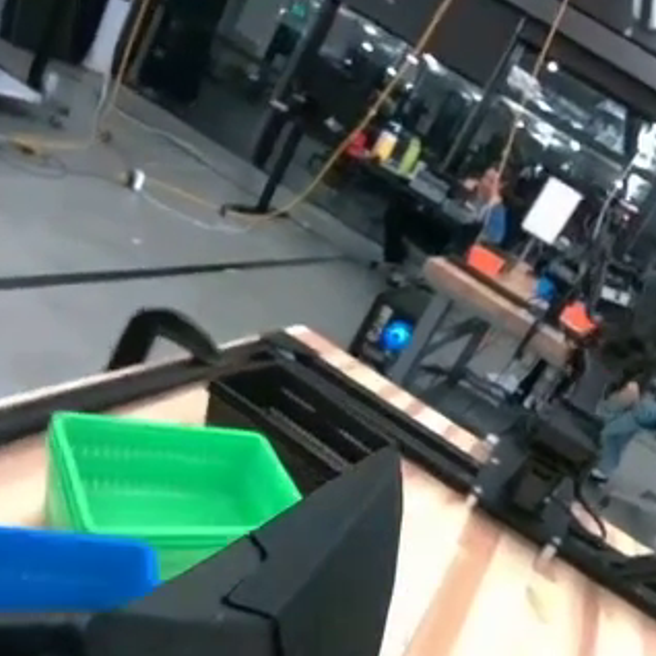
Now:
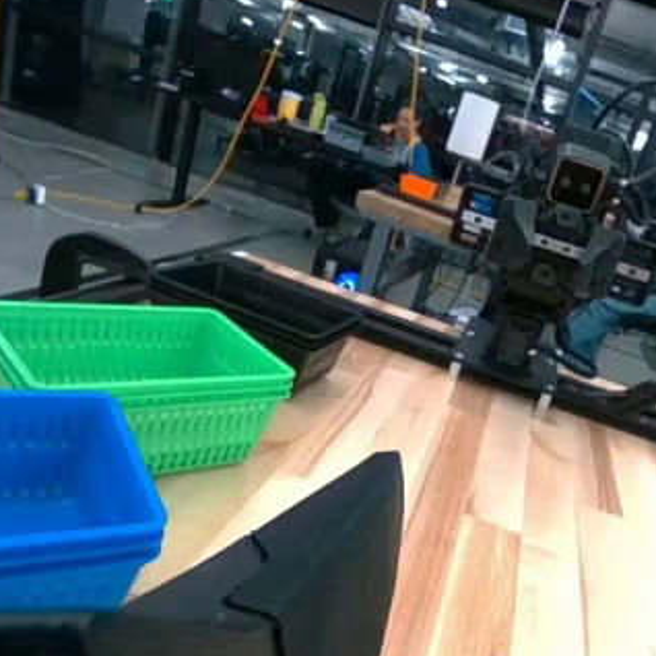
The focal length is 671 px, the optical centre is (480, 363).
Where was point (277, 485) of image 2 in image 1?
hidden
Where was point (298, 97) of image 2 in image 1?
[395, 138]
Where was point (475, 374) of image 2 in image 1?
[489, 510]
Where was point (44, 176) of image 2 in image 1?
[147, 162]
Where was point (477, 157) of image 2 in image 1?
[549, 240]
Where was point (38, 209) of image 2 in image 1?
[133, 195]
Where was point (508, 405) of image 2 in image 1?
[513, 549]
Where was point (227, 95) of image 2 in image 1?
[330, 126]
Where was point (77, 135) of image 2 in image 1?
[186, 128]
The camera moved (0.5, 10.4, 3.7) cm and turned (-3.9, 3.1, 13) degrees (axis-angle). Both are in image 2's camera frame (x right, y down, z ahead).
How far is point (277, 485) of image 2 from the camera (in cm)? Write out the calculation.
Match in image 1: hidden, so can't triangulate
Estimated depth ≈ 44.7 cm
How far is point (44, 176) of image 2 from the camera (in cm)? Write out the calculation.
Match in image 1: (147, 162)
Lens distortion: small
Corrected for the turn = (147, 162) rotated by (3.9, -3.1, -13) degrees = (49, 194)
Shift in y = 194 − 176 = 18 px
Pixels from centre = 194 − 363 = -169 px
Depth = (focal length × move down − pixels from centre × move ahead) ÷ shift = (671 × 10.4 − (-169) × 3.7) ÷ 18 = (6978.4 − (-625.3)) ÷ 18 = 7603.7 ÷ 18 = 422.4 cm
